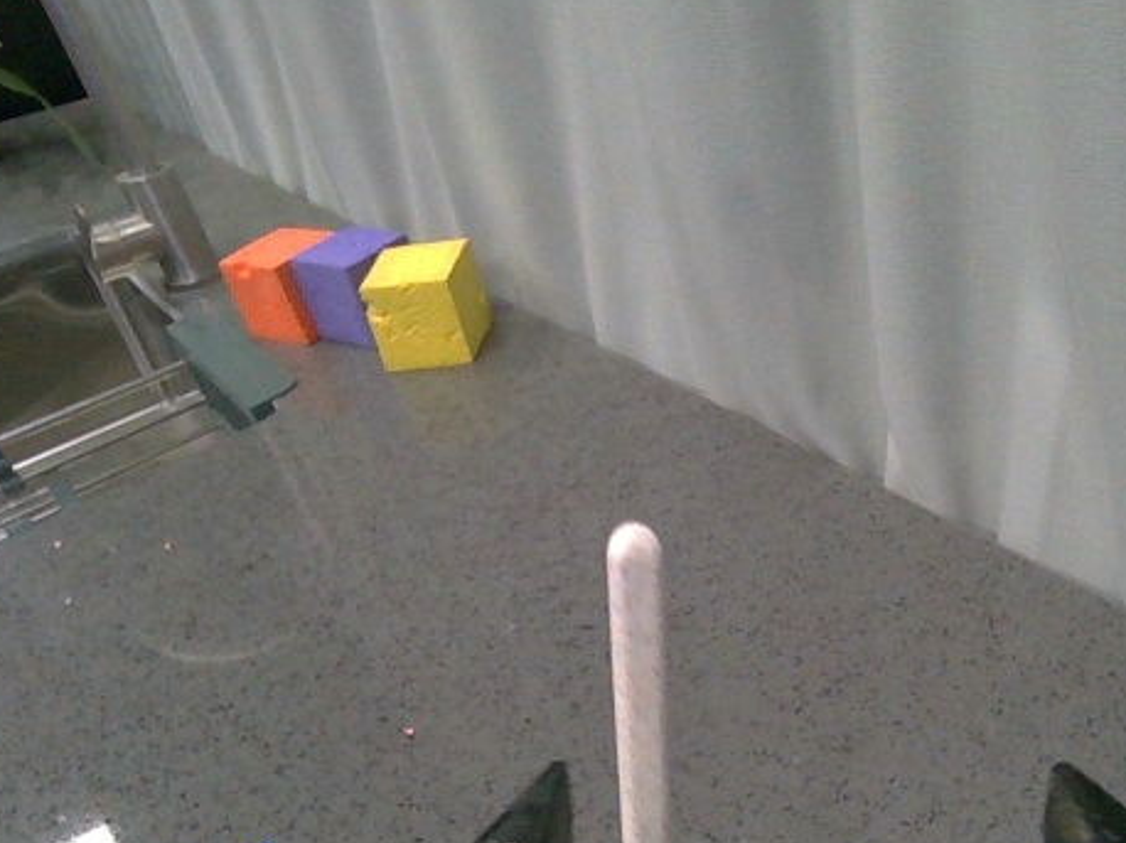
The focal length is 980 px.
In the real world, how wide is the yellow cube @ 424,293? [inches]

3 in

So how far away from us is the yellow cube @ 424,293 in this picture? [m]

0.61 m

